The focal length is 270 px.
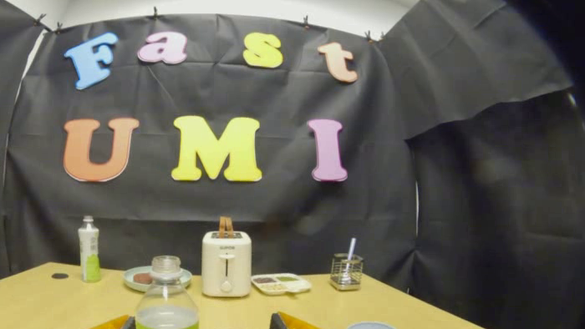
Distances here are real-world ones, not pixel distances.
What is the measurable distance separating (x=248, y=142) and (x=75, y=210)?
72.4 centimetres

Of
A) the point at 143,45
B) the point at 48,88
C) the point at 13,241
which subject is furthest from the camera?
the point at 143,45

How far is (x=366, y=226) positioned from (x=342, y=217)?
0.422 feet

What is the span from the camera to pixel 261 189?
3.297 ft

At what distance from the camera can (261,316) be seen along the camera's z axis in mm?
463

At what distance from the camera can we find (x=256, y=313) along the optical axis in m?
0.473

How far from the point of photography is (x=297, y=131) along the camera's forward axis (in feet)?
3.675

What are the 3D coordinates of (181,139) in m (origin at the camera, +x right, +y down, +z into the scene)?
(-0.412, -0.122, 0.964)

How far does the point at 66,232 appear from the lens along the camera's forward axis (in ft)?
2.172

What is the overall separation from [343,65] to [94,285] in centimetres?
146.0

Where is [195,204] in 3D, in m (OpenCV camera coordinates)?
(-0.344, 0.159, 0.903)

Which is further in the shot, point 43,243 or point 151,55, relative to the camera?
point 151,55

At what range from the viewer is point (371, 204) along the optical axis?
1.144 m

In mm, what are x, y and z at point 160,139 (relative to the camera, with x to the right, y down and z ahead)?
(-486, -125, 925)

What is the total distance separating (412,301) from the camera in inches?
21.23

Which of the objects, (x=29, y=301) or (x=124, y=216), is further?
(x=124, y=216)

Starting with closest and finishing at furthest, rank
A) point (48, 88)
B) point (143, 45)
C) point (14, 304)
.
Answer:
1. point (14, 304)
2. point (48, 88)
3. point (143, 45)

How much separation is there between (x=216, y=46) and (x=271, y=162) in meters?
0.678

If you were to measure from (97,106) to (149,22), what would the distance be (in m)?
0.618

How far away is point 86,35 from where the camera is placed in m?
0.898

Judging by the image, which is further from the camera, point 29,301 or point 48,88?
point 48,88

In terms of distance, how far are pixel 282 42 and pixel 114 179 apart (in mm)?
1070

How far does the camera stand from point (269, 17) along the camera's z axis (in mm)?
1282
